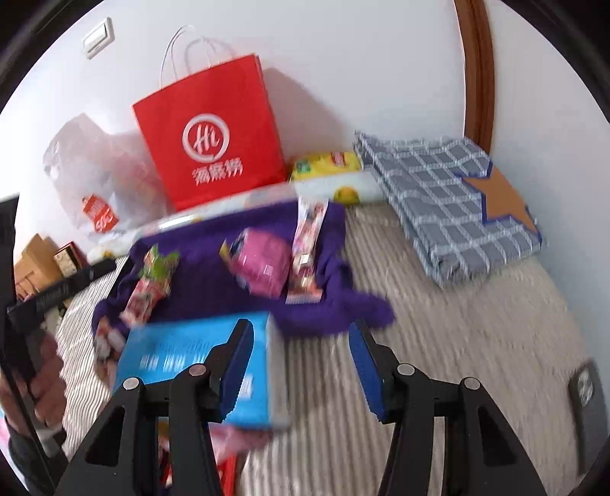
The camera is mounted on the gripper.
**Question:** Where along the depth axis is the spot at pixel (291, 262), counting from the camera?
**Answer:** approx. 24.9 centimeters

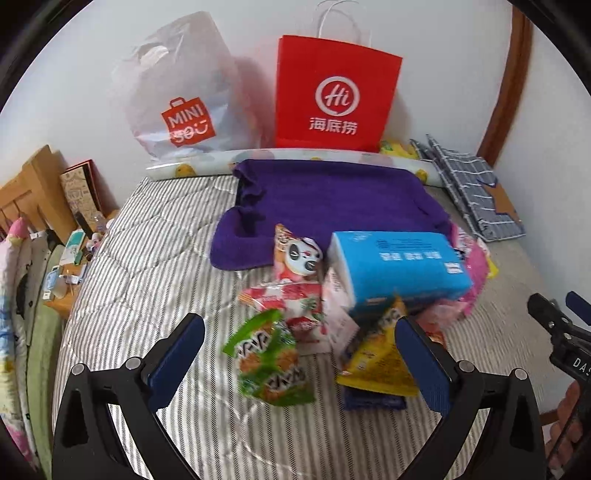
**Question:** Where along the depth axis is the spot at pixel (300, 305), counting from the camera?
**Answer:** approx. 19.2 centimeters

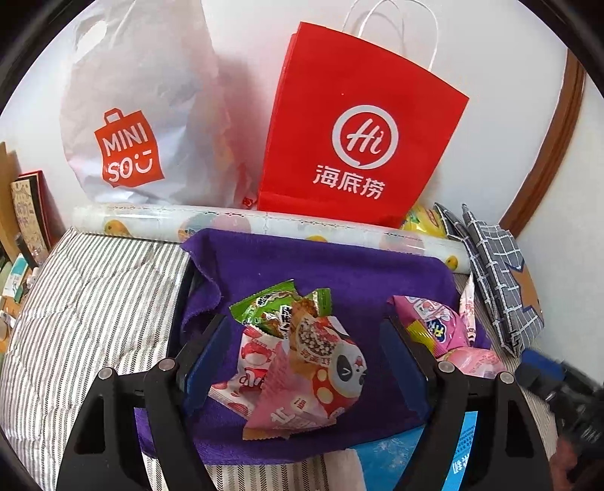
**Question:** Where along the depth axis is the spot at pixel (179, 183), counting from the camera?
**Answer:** approx. 22.6 centimeters

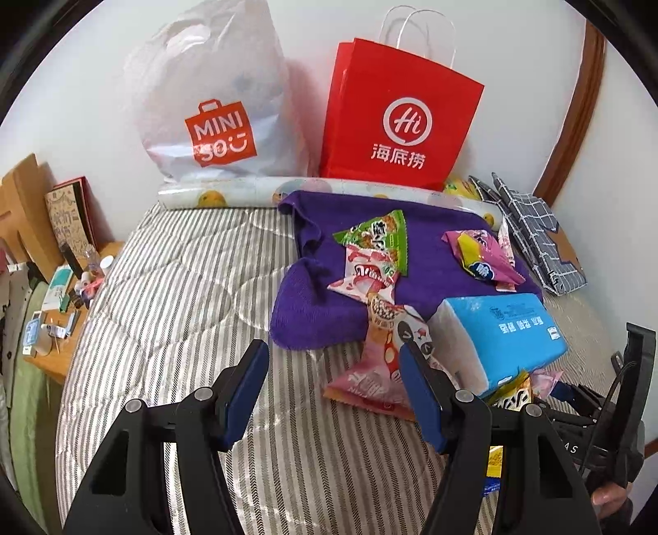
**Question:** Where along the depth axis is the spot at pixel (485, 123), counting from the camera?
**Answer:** approx. 42.9 centimeters

